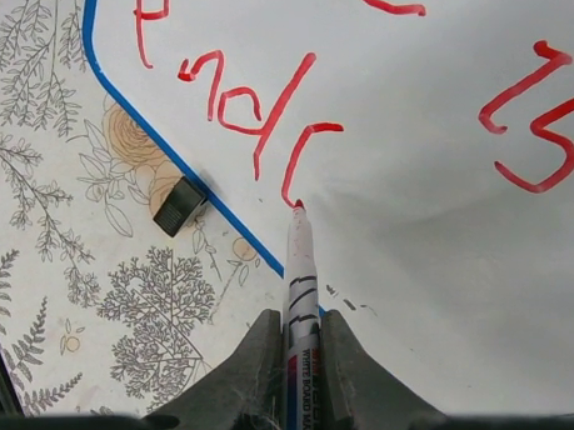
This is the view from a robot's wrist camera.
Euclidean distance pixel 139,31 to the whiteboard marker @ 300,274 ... 13.2 centimetres.
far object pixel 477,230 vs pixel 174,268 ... Pixel 174,268.
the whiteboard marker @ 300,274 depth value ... 15.6 centimetres.
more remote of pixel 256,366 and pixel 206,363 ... Pixel 206,363.
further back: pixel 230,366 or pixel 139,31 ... Pixel 139,31.
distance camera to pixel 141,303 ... 27.6 centimetres.
